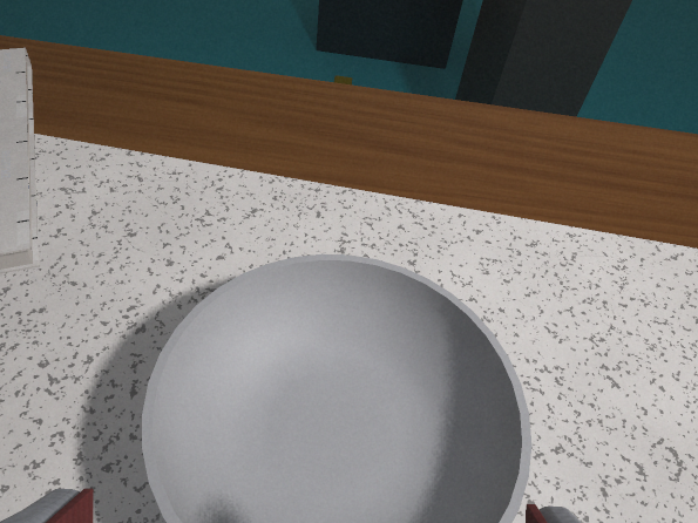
Question: I want to know how far the spot at pixel (x=415, y=235) is from the camera. Tell me briefly.
Answer: Close to 0.272 metres.

Question: Give the 3D distance separating the spot at pixel (x=310, y=307) and the spot at pixel (x=156, y=129). Tell me briefly.
Answer: ~0.149 metres

Question: How much distance separates the camera from the bowl at (x=336, y=411)? Tell me briefly.
Answer: Roughly 0.206 metres.

Question: Depth reading at the spot at pixel (x=623, y=263)? Tell me briefly.
Answer: About 0.274 metres.

Question: Need to know the nearer one: the spot at pixel (x=310, y=307) or the spot at pixel (x=156, y=129). Answer in a sentence.
Answer: The spot at pixel (x=310, y=307) is nearer the lens.

